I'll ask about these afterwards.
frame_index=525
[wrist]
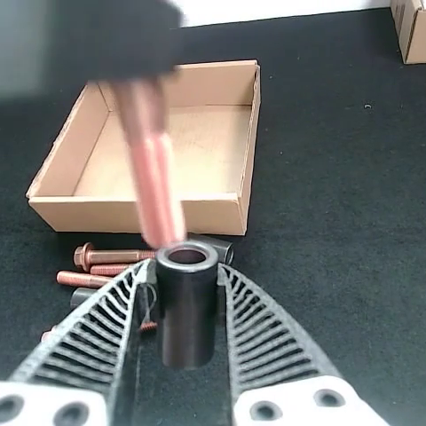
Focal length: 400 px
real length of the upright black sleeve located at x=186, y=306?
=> 0.040 m
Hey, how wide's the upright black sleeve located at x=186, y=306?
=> 0.018 m
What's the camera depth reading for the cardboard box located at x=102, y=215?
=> 0.300 m
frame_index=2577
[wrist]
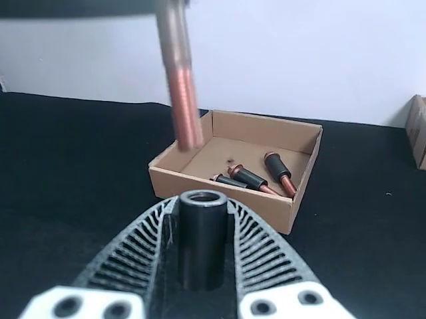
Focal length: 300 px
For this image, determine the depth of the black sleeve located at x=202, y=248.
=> 0.120 m
